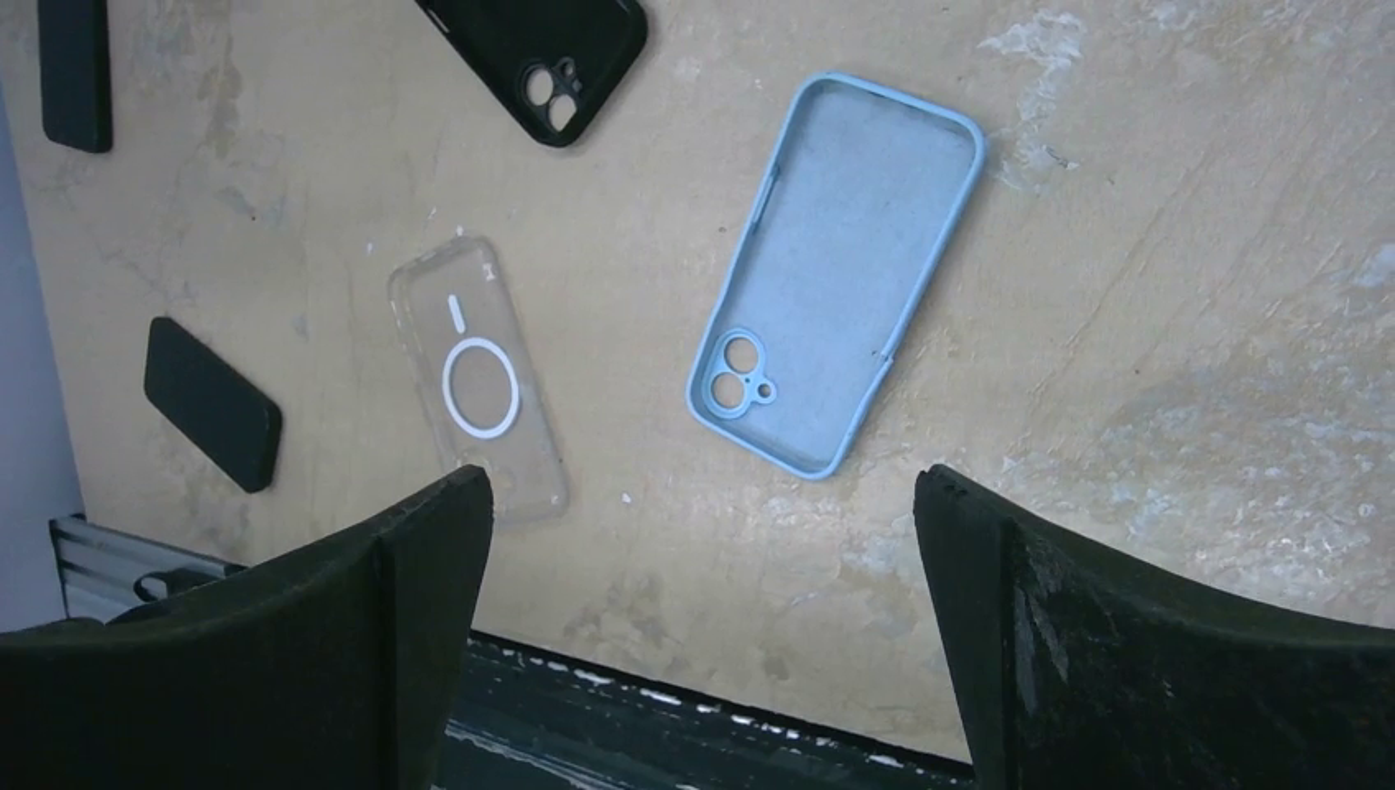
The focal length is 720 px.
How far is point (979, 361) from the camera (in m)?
0.270
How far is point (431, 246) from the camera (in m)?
0.384
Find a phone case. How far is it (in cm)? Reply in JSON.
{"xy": [565, 41], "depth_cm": 32.1}
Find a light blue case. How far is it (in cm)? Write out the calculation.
Position in the image: (874, 168)
Opposite edges: (742, 445), (906, 95)
Span in the image = √((906 − 742)² + (445 − 95)²) = 387 px
Actual span ≈ 15.4 cm
Distance from the camera = focal length × actual span ÷ span in the image = 720 × 15.4 ÷ 387 = 28.7 cm
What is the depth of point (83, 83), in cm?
49.1
